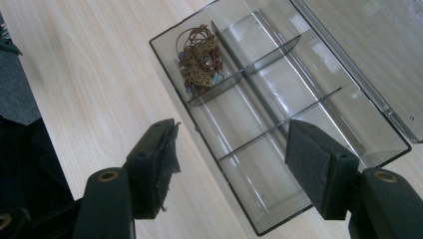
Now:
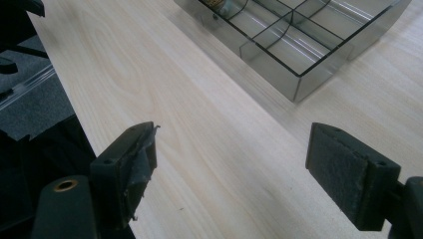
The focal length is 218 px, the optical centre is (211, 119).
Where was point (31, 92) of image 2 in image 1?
hidden
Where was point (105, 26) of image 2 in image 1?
[90, 66]
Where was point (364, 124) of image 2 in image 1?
out of view
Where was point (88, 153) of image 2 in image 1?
hidden
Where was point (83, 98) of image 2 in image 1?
[70, 155]
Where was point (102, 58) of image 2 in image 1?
[87, 110]
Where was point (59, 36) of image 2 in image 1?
[42, 67]
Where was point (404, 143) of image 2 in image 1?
out of view
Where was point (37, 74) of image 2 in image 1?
hidden
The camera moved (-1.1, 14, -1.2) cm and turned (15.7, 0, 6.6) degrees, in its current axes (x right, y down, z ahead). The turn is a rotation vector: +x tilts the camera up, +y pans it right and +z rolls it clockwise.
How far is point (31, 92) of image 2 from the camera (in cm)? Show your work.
In image 1: hidden, so can't triangulate
Depth by eye: about 109.5 cm
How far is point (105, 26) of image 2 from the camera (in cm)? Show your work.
In image 1: (90, 66)
Lens distortion: small
Corrected for the turn = (90, 66) rotated by (-15.7, 0, -6.6) degrees = (91, 140)
Parallax in y = 140 - 26 = 114 px
Pixels from centre = 140 - 119 = 21 px
Depth = (focal length * move down - pixels from centre * move ahead) / parallax = (218 * 14 - 21 * (-1.2)) / 114 = (3052 - (-25.2)) / 114 = 3077.2 / 114 = 27.0 cm
